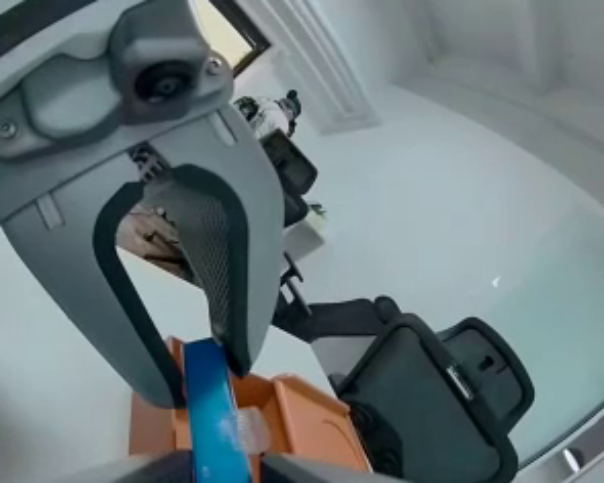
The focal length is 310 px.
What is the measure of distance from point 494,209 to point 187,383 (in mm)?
2468

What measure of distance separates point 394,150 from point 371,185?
408 millimetres

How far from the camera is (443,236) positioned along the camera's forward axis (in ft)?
7.34

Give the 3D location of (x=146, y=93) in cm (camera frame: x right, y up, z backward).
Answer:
(-4.9, 5.2, -9.3)

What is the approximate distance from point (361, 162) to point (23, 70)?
310.7 cm

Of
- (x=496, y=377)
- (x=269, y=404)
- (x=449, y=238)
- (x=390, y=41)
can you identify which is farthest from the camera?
(x=390, y=41)

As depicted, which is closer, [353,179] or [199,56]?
[199,56]

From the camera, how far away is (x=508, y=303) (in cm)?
178.1

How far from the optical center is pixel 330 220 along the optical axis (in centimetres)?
286.9

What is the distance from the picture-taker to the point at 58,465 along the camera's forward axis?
128 mm

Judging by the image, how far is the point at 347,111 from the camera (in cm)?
337.1

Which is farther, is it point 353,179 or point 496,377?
point 353,179

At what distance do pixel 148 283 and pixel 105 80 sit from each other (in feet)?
1.08

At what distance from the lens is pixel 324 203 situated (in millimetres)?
3010

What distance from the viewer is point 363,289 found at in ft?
7.71

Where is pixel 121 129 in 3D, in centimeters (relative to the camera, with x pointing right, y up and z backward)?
(-6.2, 4.3, -9.9)

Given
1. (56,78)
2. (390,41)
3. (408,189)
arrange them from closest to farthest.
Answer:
(56,78), (408,189), (390,41)

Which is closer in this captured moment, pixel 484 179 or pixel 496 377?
pixel 496 377

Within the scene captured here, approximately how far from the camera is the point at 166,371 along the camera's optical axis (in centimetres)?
11.0

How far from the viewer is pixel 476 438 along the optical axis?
64.8 cm

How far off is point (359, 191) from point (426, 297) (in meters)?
1.17

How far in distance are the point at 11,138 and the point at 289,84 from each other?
346.2cm

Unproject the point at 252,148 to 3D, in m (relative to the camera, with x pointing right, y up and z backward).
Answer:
(-0.019, 0.038, -0.126)
